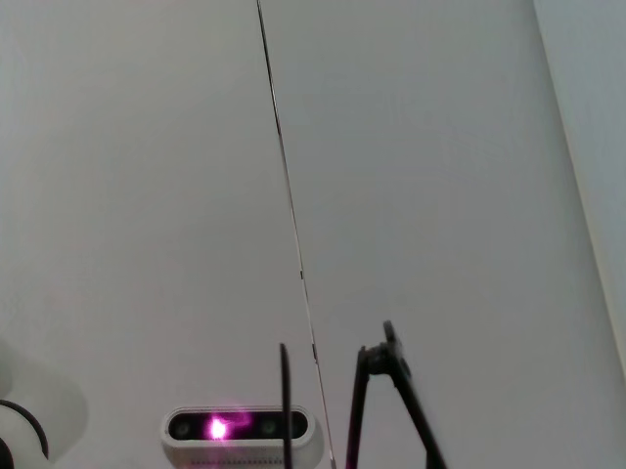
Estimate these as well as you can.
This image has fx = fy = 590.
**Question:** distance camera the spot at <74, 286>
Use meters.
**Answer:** 0.722 m

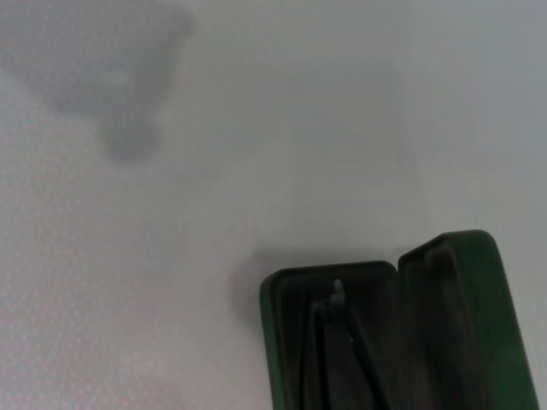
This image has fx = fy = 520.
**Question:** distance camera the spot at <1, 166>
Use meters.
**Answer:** 0.207 m

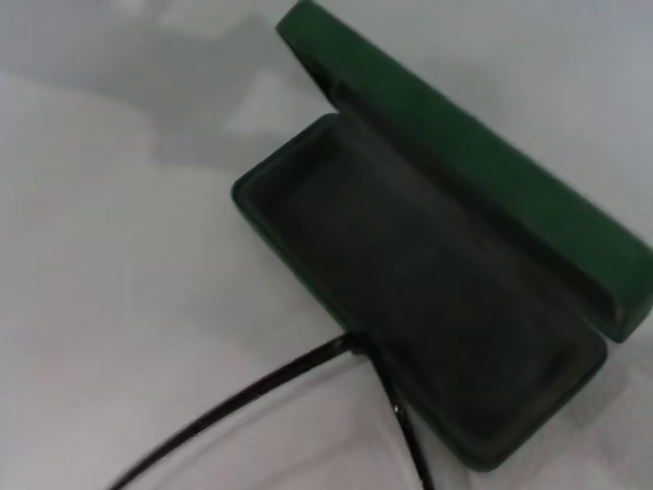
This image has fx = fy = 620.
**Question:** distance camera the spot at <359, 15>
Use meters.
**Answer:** 0.328 m

